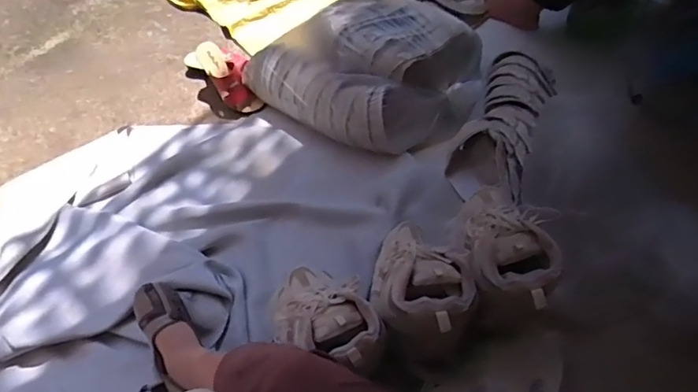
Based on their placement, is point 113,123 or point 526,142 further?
point 113,123

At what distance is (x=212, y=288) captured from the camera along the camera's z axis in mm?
997

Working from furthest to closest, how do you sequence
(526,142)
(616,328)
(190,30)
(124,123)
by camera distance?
(190,30), (124,123), (526,142), (616,328)

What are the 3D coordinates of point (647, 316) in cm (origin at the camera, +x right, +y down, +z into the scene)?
(55.1, 22.1, 93.7)

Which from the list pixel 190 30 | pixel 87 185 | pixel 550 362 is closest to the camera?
pixel 550 362

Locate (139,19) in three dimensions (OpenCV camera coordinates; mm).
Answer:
(-715, -605, 1739)

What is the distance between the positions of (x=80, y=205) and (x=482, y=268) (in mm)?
952

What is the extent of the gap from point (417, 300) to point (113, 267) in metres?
0.676

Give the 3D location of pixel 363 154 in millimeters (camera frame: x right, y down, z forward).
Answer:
(36, -101, 1239)

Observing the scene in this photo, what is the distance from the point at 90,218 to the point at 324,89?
1.993 feet

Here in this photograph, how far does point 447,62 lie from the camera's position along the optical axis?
1258 millimetres

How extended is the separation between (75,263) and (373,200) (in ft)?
2.123

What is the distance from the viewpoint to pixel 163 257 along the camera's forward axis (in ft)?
3.490

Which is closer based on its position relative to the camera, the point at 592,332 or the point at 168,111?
the point at 592,332

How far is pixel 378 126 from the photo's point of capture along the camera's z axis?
1.180 meters

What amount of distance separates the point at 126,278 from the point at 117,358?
15.9cm

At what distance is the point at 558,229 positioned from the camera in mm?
1080

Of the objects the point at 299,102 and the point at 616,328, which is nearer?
the point at 616,328

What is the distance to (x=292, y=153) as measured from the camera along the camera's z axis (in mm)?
1284

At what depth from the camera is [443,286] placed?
2.517ft

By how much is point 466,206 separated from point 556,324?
0.351 m

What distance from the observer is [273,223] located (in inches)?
43.16

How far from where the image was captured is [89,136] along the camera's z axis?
1.372 meters
